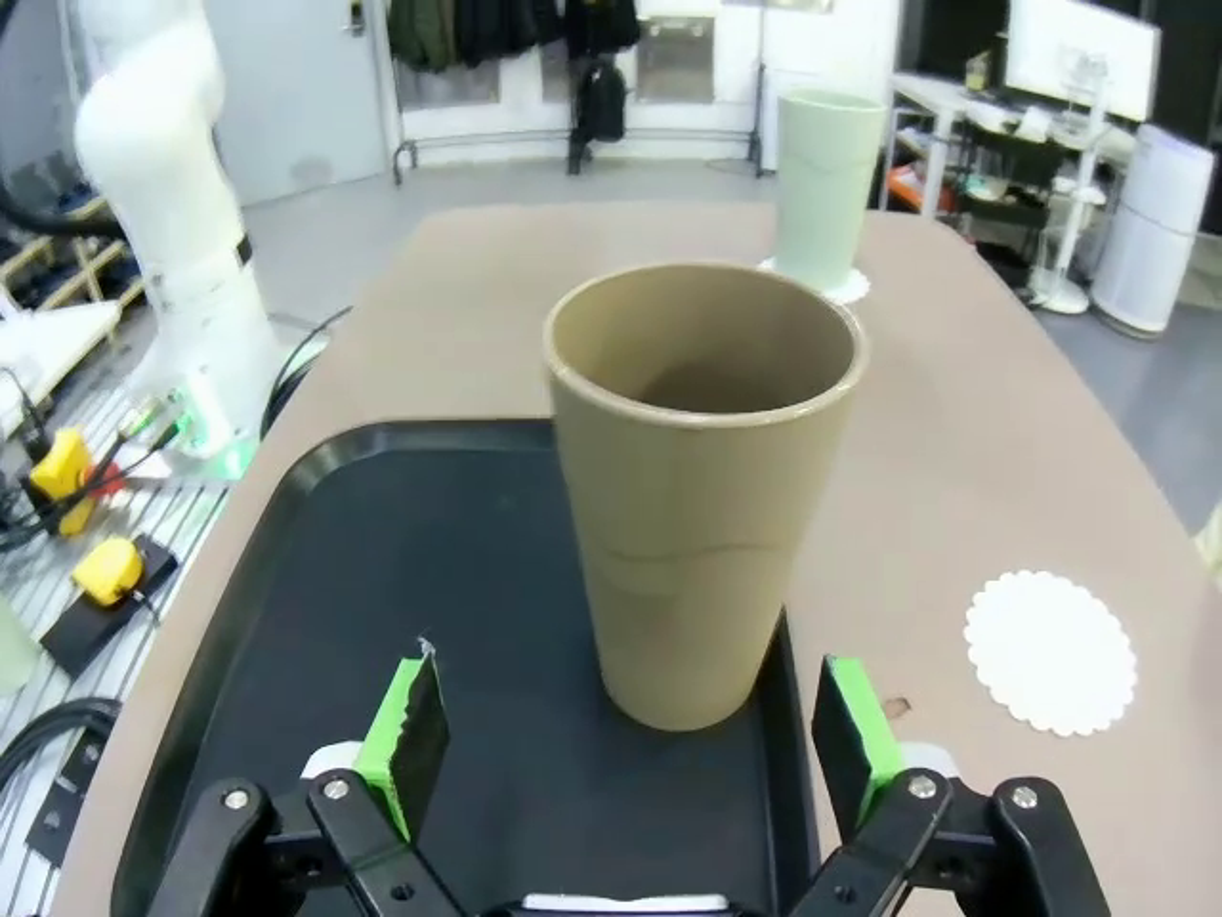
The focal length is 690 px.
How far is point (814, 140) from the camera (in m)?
0.46
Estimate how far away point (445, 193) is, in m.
3.40
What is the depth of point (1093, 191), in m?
2.11
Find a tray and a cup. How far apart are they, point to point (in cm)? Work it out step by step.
Tray: pixel (405, 533), depth ~ 34.4 cm
Cup: pixel (701, 381), depth ~ 23.0 cm
Difference in the image plane ~ 14.9 cm
Depth difference = 34.4 - 23.0 = 11.4 cm
Distance = sqrt(difference in the image plane**2 + depth difference**2) = sqrt(14.9**2 + 11.4**2) = 18.8 cm
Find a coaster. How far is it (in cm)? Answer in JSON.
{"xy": [1051, 650], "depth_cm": 27.8}
